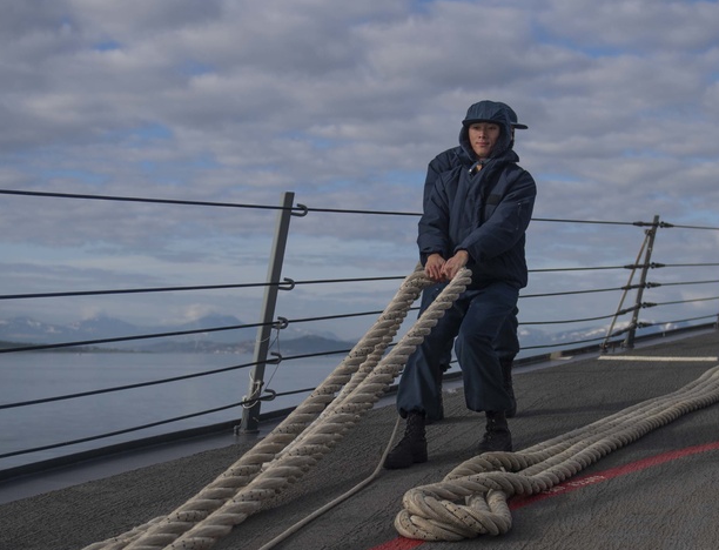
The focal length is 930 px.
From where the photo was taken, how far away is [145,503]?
3.01 meters

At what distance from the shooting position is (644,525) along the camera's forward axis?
2640 mm

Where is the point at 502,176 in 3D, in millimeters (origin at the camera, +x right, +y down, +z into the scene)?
(564, -388, 3756)

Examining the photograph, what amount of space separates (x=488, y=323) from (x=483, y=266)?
0.76 ft

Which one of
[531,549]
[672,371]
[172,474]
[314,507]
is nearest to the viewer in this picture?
[531,549]

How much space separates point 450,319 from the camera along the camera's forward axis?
148 inches

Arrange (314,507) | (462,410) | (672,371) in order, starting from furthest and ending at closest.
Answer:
(672,371)
(462,410)
(314,507)

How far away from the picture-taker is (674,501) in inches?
115

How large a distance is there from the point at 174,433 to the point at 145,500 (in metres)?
1.17

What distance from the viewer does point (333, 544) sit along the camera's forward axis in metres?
2.51

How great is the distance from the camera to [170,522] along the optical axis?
2278mm

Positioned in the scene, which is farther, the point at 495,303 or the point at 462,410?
the point at 462,410

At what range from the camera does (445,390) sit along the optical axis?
18.1 ft

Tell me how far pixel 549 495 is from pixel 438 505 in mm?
649

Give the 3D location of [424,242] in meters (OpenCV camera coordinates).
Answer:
(0.26, -0.13, 3.80)

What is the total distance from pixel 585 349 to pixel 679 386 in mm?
2413

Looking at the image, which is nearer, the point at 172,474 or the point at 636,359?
the point at 172,474

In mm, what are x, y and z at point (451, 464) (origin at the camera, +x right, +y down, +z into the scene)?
(344, 711, 3509)

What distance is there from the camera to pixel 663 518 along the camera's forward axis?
8.89ft

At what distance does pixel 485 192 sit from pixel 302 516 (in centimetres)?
158

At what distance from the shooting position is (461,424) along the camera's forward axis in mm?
4297

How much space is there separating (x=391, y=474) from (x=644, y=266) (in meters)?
4.96

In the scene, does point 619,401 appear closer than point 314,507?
No
